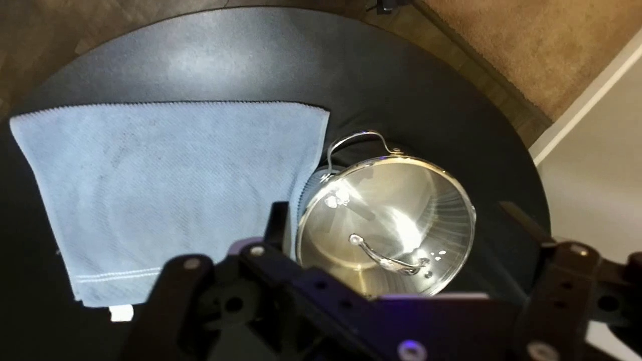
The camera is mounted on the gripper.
Q: Please tell me the depth of pixel (435,44) as seen from the camera. No need to be exact. Spell it out.
A: one thousand two hundred seventy-seven millimetres
Q: Need the farther of pixel (358,191) and pixel (175,118) from the camera.
A: pixel (358,191)
Q: Which one is farther, camera-wise: pixel (48,47) or pixel (579,57)?
A: pixel (579,57)
Q: Find which of pixel (245,264) and pixel (91,218) lies farther from the camera.
A: pixel (91,218)
